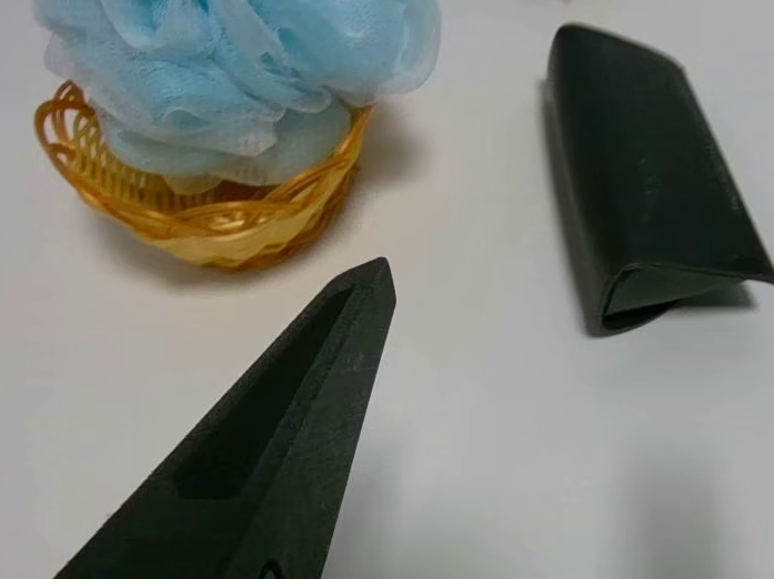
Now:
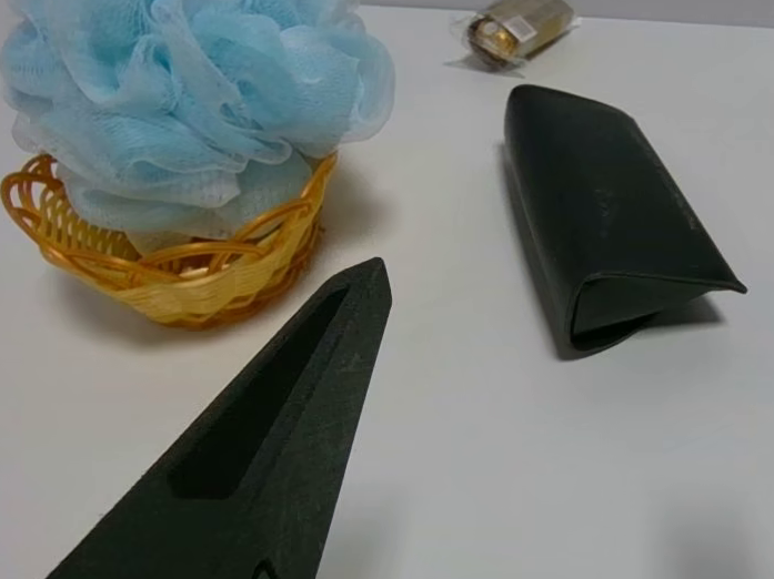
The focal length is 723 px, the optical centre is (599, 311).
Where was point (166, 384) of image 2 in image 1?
[200, 332]
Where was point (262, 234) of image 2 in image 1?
[298, 190]
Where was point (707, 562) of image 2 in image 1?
[717, 565]
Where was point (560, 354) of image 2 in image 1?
[588, 330]
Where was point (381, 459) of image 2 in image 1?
[408, 429]
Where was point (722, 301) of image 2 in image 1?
[758, 288]
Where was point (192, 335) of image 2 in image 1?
[226, 277]
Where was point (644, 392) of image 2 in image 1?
[670, 378]
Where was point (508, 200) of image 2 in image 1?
[546, 147]
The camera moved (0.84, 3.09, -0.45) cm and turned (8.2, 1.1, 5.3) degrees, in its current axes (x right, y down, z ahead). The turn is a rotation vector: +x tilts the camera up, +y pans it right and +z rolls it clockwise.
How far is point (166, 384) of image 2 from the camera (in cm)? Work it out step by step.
Match in image 1: (200, 332)
Lens distortion: small
Without the rotation = (200, 332) rotated by (-8.2, -1.1, -5.3) degrees = (183, 476)
Shift in y = 476 - 384 = 92 px
Pixels from centre = 476 - 311 = 165 px
Depth = (focal length * move down - pixels from centre * move ahead) / shift = (723 * 3.09 - 165 * (-0.45)) / 92 = (2234.07 - (-74.25)) / 92 = 2308.32 / 92 = 25.1 cm
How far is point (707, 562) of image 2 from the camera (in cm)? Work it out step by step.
Match in image 1: (717, 565)
Lens distortion: small
Without the rotation = (717, 565) rotated by (-8.2, -1.1, -5.3) degrees = (739, 675)
Shift in y = 675 - 562 = 113 px
Pixels from centre = 675 - 311 = 364 px
Depth = (focal length * move down - pixels from centre * move ahead) / shift = (723 * 3.09 - 364 * (-0.45)) / 113 = (2234.07 - (-163.8)) / 113 = 2397.87 / 113 = 21.2 cm
